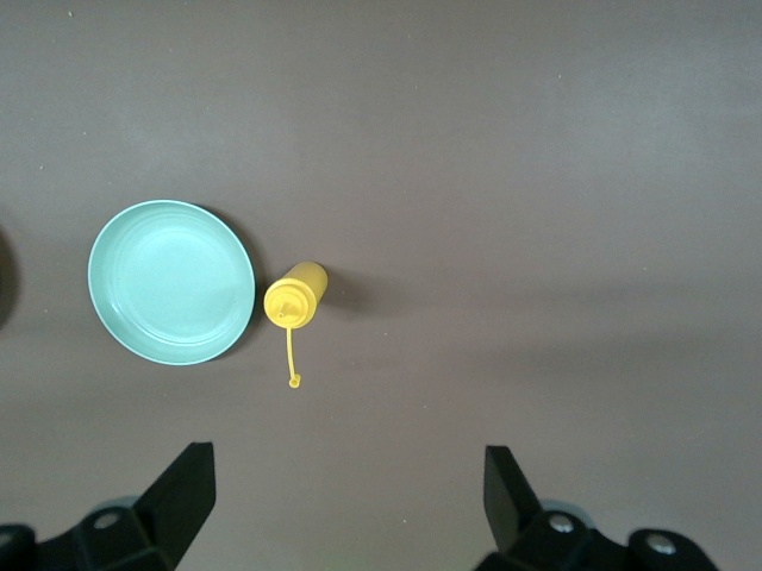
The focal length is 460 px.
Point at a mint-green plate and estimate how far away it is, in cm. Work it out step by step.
Location: (170, 274)
Opposite edges: (110, 221), (232, 343)
Apparent size = √((232 - 110)² + (343 - 221)²) = 173 px
Actual size ≈ 19.8 cm
Distance from the camera = focal length · actual size / apparent size = 460 · 19.8 / 173 = 52.6 cm
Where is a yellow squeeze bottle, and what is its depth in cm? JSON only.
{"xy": [292, 297], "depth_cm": 40.9}
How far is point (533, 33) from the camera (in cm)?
49.7
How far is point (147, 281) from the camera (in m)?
0.56
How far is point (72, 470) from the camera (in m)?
0.62
